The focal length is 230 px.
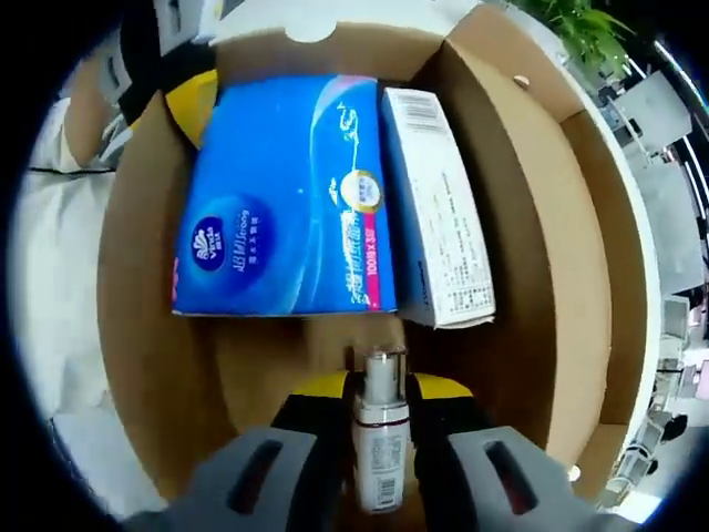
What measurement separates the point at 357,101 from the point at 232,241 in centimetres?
9.1

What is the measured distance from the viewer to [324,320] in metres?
0.131

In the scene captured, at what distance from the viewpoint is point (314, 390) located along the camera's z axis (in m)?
0.082

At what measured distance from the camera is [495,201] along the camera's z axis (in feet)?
0.267

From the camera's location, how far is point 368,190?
0.088m

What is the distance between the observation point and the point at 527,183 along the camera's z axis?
6.5cm

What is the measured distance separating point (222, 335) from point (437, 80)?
0.646 feet

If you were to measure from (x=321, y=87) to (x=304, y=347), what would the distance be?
0.148 metres

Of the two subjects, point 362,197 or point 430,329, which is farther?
point 430,329

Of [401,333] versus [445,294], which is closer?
[445,294]

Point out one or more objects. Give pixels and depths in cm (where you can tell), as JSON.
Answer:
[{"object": "green plant", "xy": [576, 22]}, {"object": "small silver bottle", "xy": [379, 443], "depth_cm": 8.5}, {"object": "box wall", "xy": [133, 310]}, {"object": "tissue pack", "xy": [277, 211], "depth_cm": 7.8}]

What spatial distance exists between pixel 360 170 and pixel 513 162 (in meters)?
0.061

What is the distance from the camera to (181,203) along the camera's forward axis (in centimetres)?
9.0

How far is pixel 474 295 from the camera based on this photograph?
79 millimetres

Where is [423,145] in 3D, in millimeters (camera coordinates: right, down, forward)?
(22, -53, 88)

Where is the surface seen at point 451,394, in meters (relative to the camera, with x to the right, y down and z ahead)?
(0.031, 0.049, 0.080)

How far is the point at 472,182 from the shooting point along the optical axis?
0.302 feet

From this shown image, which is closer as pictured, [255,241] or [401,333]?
[255,241]
